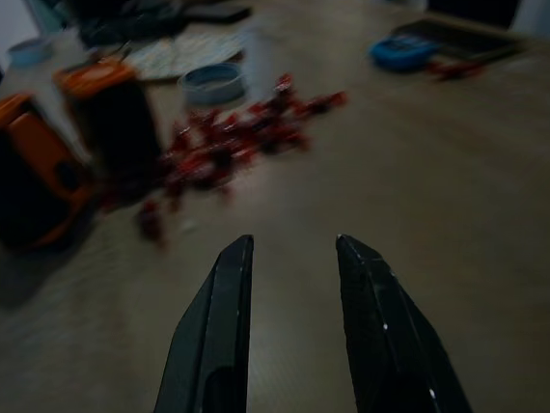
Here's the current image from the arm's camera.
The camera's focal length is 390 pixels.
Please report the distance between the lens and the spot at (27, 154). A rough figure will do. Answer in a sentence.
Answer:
In this image, the depth of the spot at (27, 154) is roughly 257 mm.
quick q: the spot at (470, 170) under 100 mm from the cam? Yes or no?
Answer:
No.
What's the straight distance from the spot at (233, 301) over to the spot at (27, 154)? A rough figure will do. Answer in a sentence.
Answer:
The Euclidean distance from the spot at (233, 301) to the spot at (27, 154) measures 244 mm.
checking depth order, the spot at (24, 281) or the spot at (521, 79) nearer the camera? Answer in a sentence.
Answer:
The nearer to the camera, of the spot at (24, 281) and the spot at (521, 79), is the spot at (24, 281).
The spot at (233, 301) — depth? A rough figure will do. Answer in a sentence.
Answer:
Measured from the camera, the spot at (233, 301) is 79 mm away.
